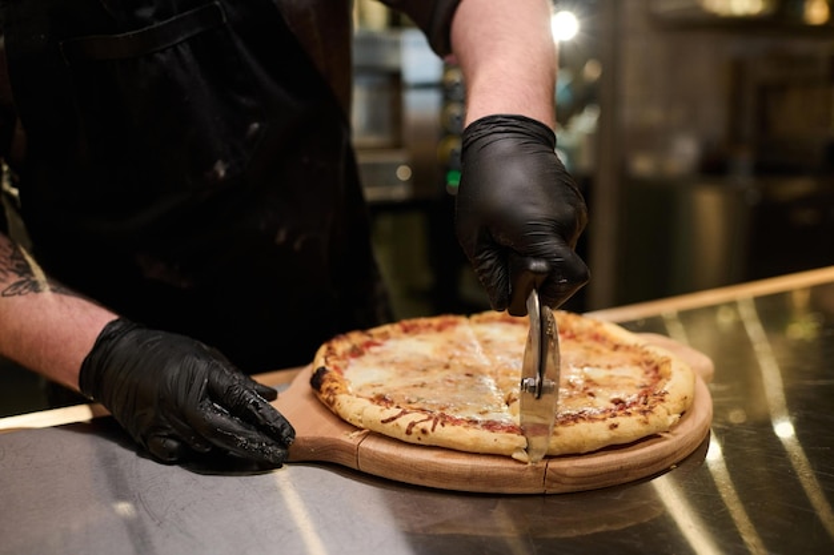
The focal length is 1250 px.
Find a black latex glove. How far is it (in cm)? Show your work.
Pixel: (183, 397)
Edge pixels: (89, 354), (287, 445)
Apparent span = √((287 − 89)² + (445 − 354)²) = 218 px
Physical span ≈ 17.8 cm
Distance from the camera = focal length × physical span / apparent span = 1250 × 17.8 / 218 = 102.1 cm
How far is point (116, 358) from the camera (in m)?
1.068
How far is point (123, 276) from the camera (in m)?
1.271
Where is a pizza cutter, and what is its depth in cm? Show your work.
Pixel: (537, 357)
Edge pixels: (529, 258), (540, 458)
Apparent span = √((540 − 529)² + (458 − 258)²) = 200 px
Physical span ≈ 15.7 cm
Distance from the camera = focal length × physical span / apparent span = 1250 × 15.7 / 200 = 98.1 cm
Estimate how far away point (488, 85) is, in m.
1.140
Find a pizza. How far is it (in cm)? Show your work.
Pixel: (486, 379)
Edge pixels: (311, 377), (692, 390)
Apparent span = √((692 − 311)² + (390 − 377)²) = 381 px
Physical span ≈ 34.0 cm
Distance from the camera = focal length × physical span / apparent span = 1250 × 34.0 / 381 = 111.5 cm
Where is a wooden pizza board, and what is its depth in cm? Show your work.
Pixel: (494, 467)
Edge pixels: (291, 451), (702, 439)
Apparent span = √((702 − 291)² + (451 − 439)²) = 411 px
Physical span ≈ 32.5 cm
Distance from the camera = focal length × physical span / apparent span = 1250 × 32.5 / 411 = 98.8 cm
